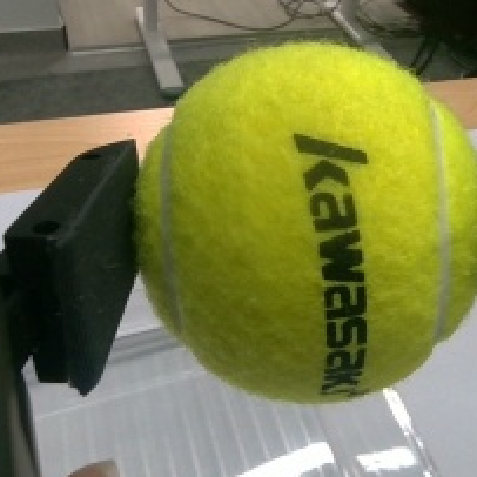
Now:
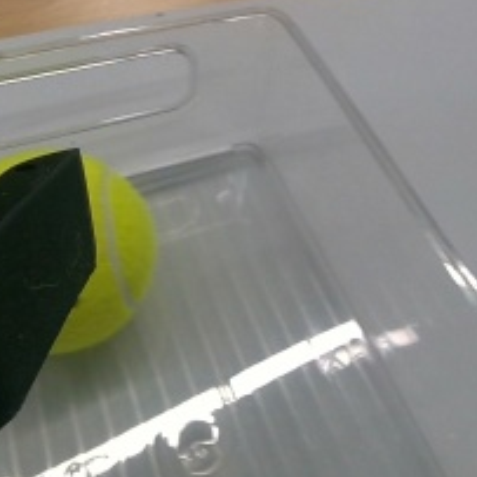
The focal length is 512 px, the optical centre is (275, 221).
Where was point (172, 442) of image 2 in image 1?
out of view
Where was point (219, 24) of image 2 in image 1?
hidden
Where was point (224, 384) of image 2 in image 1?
out of view
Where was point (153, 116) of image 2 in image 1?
hidden
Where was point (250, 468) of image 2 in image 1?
out of view
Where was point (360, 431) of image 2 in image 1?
out of view
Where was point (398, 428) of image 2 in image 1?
out of view
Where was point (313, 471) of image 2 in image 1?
out of view
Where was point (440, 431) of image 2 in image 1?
out of view
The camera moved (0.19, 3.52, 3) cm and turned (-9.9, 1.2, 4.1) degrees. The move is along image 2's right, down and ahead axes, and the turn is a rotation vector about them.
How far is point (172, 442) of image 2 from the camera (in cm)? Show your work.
Same point in image 1: out of view, so can't triangulate
Estimated depth ≈ 17.0 cm
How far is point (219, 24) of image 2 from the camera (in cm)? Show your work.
Same point in image 1: hidden, so can't triangulate
Estimated depth ≈ 19.0 cm
